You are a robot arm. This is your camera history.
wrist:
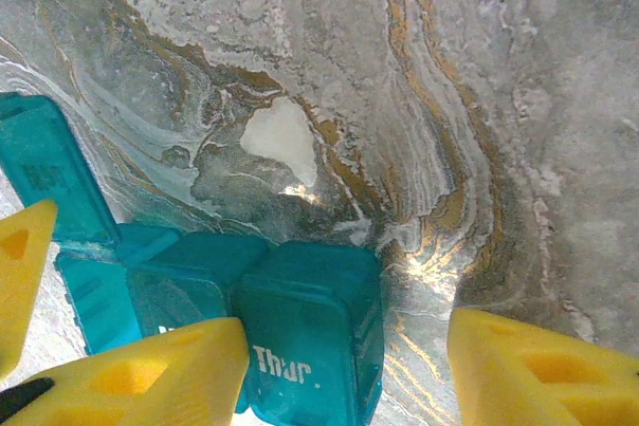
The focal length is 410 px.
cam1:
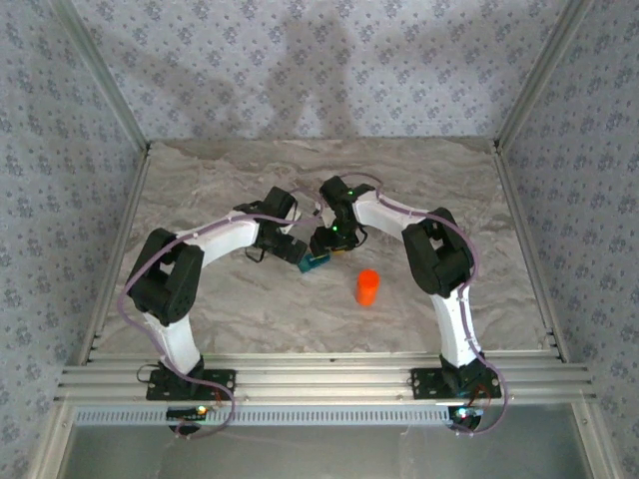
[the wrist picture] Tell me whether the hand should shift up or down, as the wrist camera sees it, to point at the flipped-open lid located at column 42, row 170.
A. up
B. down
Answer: A
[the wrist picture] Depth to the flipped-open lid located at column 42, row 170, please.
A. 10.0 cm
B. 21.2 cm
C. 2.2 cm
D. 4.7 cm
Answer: A
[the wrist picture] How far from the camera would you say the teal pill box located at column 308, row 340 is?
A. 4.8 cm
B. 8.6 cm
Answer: B
